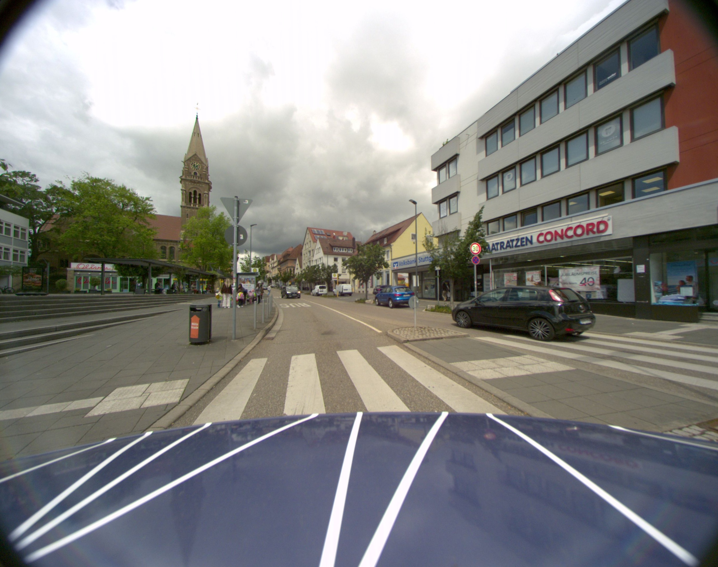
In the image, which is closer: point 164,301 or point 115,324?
point 115,324

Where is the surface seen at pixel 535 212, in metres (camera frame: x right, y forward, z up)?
(12.85, 18.52, 5.42)

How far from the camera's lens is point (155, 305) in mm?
15474

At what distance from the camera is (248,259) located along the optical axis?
32.8 metres

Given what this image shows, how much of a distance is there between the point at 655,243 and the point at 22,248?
2609 inches

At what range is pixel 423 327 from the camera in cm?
971

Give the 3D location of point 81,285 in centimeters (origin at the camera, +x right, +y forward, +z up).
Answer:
(-4204, 3802, 19)

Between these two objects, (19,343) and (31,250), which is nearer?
(19,343)

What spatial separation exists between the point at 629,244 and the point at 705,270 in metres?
2.61

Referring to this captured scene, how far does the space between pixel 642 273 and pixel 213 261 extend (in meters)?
56.4

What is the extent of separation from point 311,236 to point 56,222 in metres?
50.0

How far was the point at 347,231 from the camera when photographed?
232 feet

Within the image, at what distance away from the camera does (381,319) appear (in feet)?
41.4

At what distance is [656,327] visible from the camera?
900 cm

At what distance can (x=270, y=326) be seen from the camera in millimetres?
10136

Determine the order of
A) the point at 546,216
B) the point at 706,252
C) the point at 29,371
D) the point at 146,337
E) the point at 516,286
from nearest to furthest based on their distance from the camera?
1. the point at 29,371
2. the point at 146,337
3. the point at 706,252
4. the point at 516,286
5. the point at 546,216

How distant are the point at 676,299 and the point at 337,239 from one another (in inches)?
2290

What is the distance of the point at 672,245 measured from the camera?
9.65m

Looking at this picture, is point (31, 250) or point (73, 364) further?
point (31, 250)

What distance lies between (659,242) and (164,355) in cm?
1794

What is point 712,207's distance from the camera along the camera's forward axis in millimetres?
8615

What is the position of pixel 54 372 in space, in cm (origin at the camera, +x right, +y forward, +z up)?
(-570, 471, -160)

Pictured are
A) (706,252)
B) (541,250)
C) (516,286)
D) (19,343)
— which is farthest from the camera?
(516,286)
